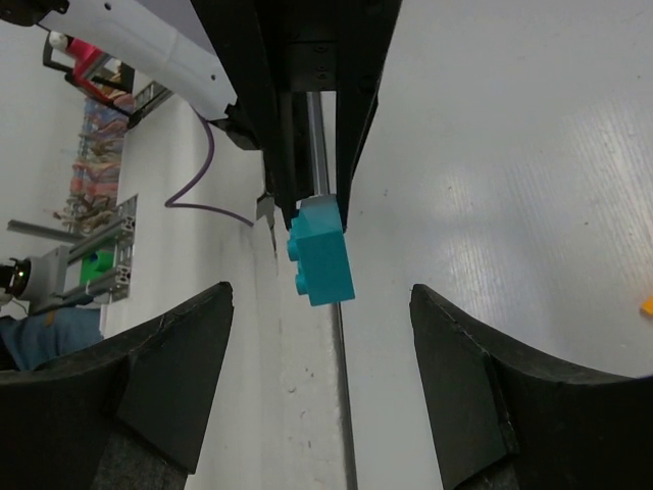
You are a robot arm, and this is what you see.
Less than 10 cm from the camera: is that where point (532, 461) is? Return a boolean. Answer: True
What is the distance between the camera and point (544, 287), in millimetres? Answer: 375 mm.
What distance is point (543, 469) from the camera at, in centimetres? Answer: 6 cm.
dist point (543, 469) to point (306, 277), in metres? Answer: 0.11 m.
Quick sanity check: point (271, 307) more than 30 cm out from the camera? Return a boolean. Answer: True
